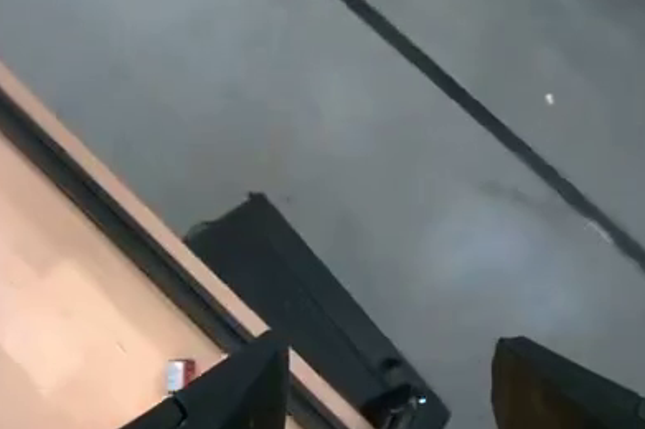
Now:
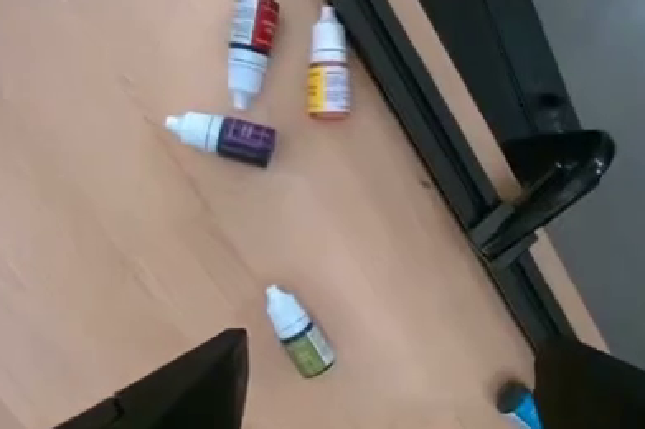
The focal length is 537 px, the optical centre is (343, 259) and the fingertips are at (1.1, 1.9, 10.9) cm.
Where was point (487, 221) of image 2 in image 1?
out of view
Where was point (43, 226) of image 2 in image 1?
out of view
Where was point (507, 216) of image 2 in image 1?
out of view
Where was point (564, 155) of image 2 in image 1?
[394, 403]
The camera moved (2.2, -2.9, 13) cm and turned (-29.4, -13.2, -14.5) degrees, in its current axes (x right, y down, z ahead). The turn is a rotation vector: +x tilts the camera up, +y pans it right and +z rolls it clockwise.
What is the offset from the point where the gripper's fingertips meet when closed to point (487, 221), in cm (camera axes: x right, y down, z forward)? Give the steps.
Same point in image 1: out of view, so can't triangulate
Depth by eye ≈ 24.9 cm
Right of the camera = (x - centre x) · depth / focal length = (487 - 343) · 24.9 / 537 = 6.7 cm
Down from the camera = (y - centre y) · depth / focal length = (221 - 259) · 24.9 / 537 = -1.8 cm
From the fingertips = (right, down, depth) - fingertips = (6.7, -1.8, 24.9) - (1.1, 1.9, 10.9) = (5.6, -3.7, 14.0) cm
Between the fingers? no
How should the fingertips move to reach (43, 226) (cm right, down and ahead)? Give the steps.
Same point in image 1: out of view, so can't triangulate
Depth by eye ≈ 25.2 cm
Right of the camera = (x - centre x) · depth / focal length = (43 - 343) · 25.2 / 537 = -14.1 cm
Down from the camera = (y - centre y) · depth / focal length = (226 - 259) · 25.2 / 537 = -1.5 cm
From the fingertips = (right, down, depth) - fingertips = (-14.1, -1.5, 25.2) - (1.1, 1.9, 10.9) = (-15.2, -3.4, 14.3) cm
Between the fingers? no
